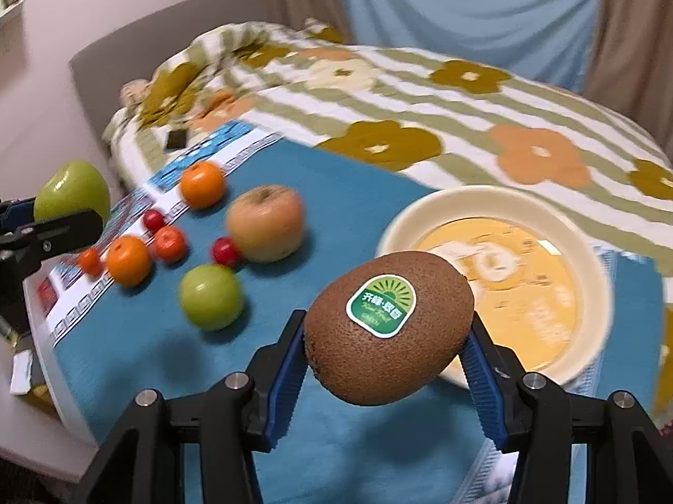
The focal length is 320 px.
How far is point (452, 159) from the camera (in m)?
0.697
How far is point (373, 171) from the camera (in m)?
0.385
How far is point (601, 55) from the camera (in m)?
0.904
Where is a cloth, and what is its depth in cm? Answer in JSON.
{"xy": [362, 205], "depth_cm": 34.3}
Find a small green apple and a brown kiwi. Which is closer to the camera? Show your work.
Small green apple: pixel (211, 297), depth ≈ 21.6 cm
Brown kiwi: pixel (389, 334), depth ≈ 9.4 cm
Depths: 9.4 < 21.6
Closer: brown kiwi
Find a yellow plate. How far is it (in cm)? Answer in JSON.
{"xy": [589, 294], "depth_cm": 23.7}
